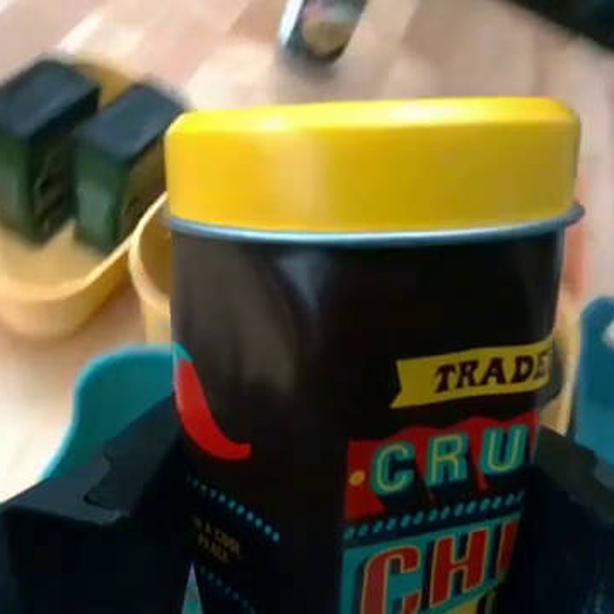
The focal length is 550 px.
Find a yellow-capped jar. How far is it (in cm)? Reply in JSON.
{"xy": [377, 341], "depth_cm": 6.0}
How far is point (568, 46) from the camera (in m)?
0.632
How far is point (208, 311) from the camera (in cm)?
6.8
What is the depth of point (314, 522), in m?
0.066
